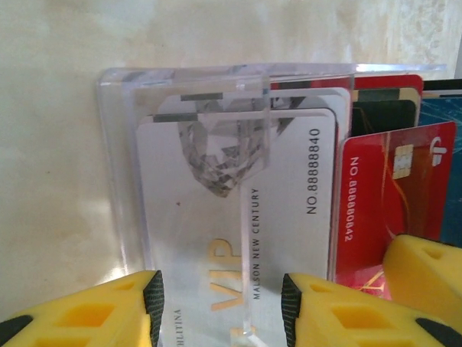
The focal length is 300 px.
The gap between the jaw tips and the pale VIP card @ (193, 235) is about 1.8 cm.
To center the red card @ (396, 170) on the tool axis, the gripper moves 5.4 cm right and 3.3 cm up.
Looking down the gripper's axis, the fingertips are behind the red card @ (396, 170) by 1.5 cm.
